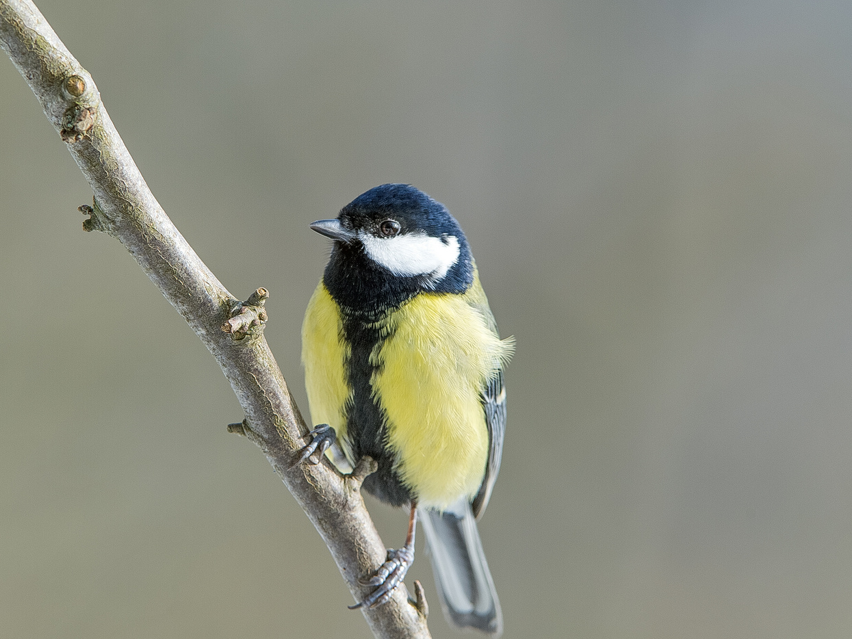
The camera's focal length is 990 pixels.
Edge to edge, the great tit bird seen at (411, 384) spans 5.4 cm.
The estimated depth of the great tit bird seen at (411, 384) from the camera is 25.8 cm.
